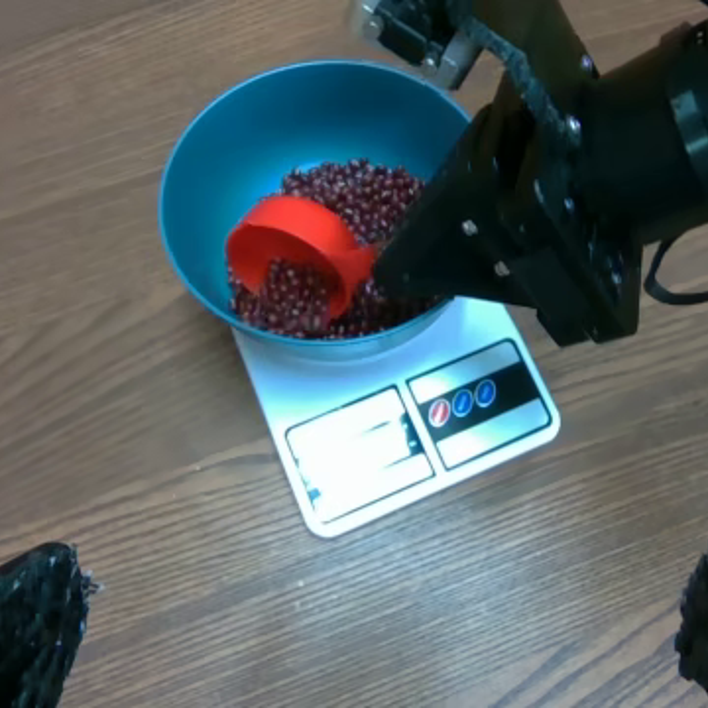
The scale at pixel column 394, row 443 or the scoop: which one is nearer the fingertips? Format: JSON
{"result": "scoop"}
